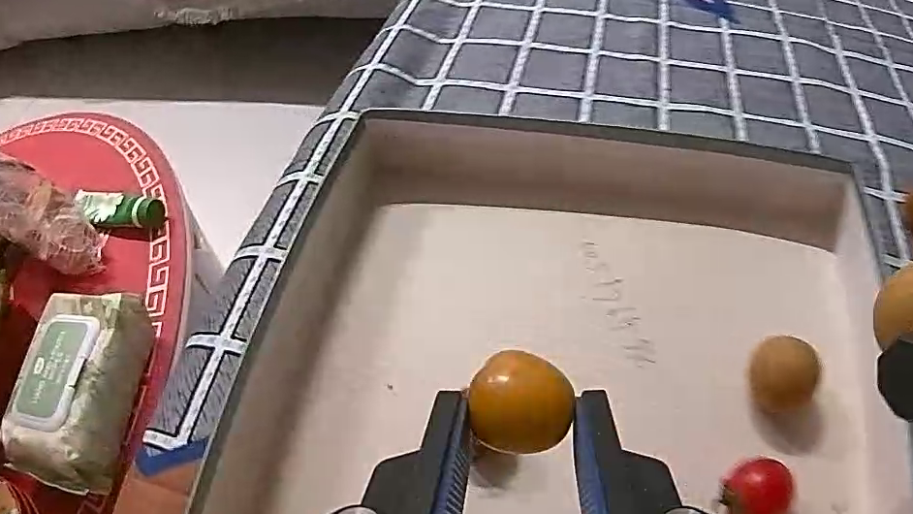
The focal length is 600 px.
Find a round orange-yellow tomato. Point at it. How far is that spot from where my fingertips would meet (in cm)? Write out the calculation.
Where the fingertips would meet: pixel (522, 411), depth ≈ 13.1 cm
Round orange-yellow tomato: pixel (521, 401), depth ≈ 11.2 cm
Forward = object depth - fingertip depth = 11.2 - 13.1 = -1.9 cm
Right of the fingertips ≈ 0.0 cm
Down from the fingertips ≈ -0.7 cm
Distance = √(forward² + right² + down²) = √((-1.9)² + 0.0² + (-0.7)²) = 2.0 cm
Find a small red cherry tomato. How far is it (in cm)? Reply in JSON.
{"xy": [758, 491], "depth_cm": 15.2}
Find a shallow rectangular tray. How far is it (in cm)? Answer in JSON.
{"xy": [594, 146], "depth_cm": 23.4}
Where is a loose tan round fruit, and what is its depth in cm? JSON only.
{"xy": [782, 371], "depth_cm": 17.1}
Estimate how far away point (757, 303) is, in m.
0.214
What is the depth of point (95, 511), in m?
0.326
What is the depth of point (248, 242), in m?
0.230
